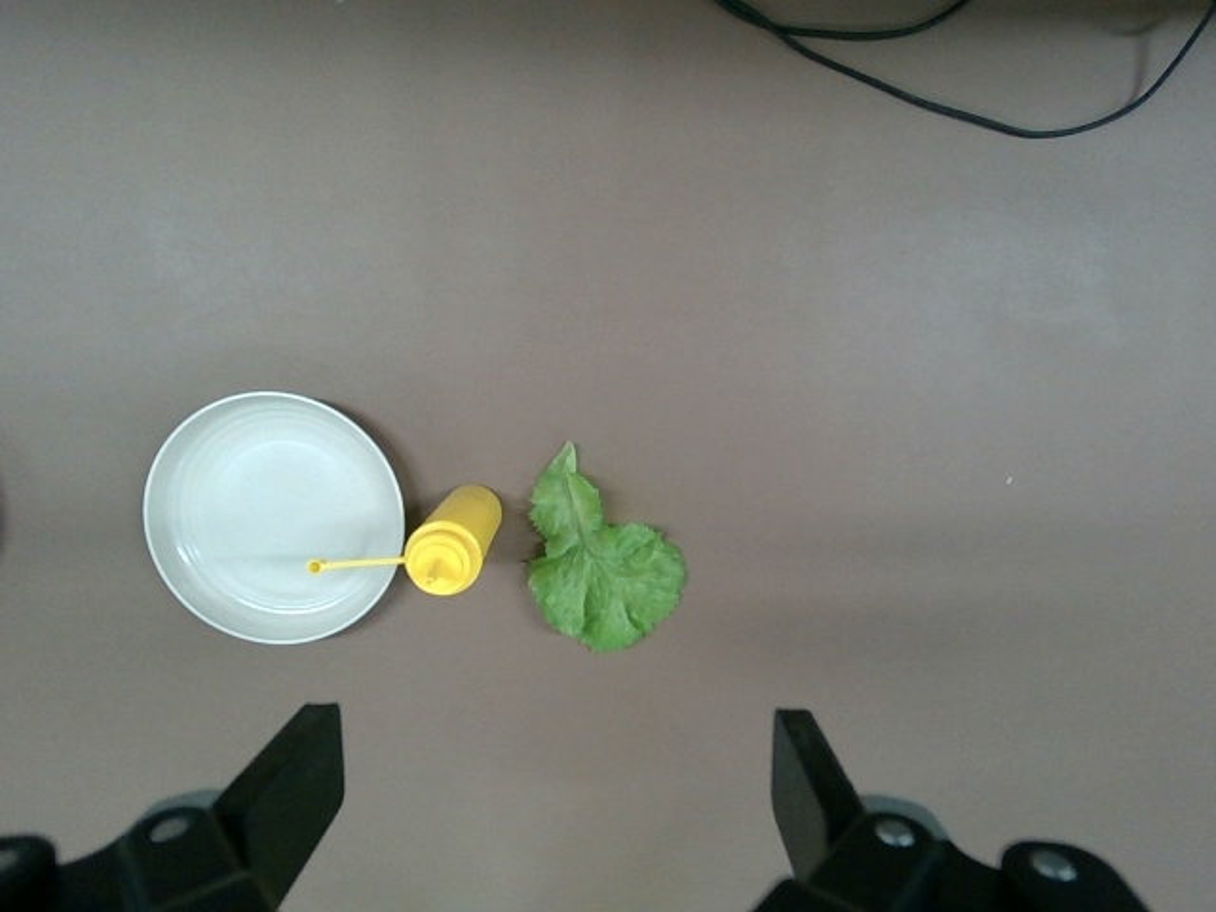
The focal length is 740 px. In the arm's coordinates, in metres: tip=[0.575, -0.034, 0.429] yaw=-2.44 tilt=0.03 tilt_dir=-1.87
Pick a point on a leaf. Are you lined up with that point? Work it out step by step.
Leaf: pixel (605, 580)
Where the gripper would land: (578, 483)
Error right in the image ≈ 0.020 m
Error up in the image ≈ -0.078 m
Image right, in the arm's axes = (cos(yaw), sin(yaw)) = (cos(-2.44), sin(-2.44)) = (-0.764, -0.645)
Image up, in the arm's axes = (-sin(yaw), cos(yaw)) = (0.645, -0.764)
Move = error right * image right + error up * image up = 0.020 * (-0.764, -0.645) + (-0.078) * (0.645, -0.764) = (-0.066, 0.047) m
New position = tip + move = (0.575, -0.034) + (-0.066, 0.047) = (0.509, 0.013) m
Distance to move = sqrt((-0.066)^2 + 0.047^2) = 0.081 m
Lined up (within 0.02 m)? 0.081 >= 0.02, so no
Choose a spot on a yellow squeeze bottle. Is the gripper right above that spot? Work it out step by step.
Yellow squeeze bottle: pixel (445, 550)
Where the gripper would land: (578, 483)
Error right in the image ≈ -0.080 m
Error up in the image ≈ -0.022 m
Image right, in the arm's axes = (cos(yaw), sin(yaw)) = (cos(-2.44), sin(-2.44)) = (-0.764, -0.645)
Image up, in the arm's axes = (-sin(yaw), cos(yaw)) = (0.645, -0.764)
Move = error right * image right + error up * image up = -0.080 * (-0.764, -0.645) + (-0.022) * (0.645, -0.764) = (0.047, 0.068) m
New position = tip + move = (0.575, -0.034) + (0.047, 0.068) = (0.622, 0.034) m
Distance to move = sqrt(0.047^2 + 0.068^2) = 0.083 m
Lined up (within 0.02 m)? 0.083 >= 0.02, so no
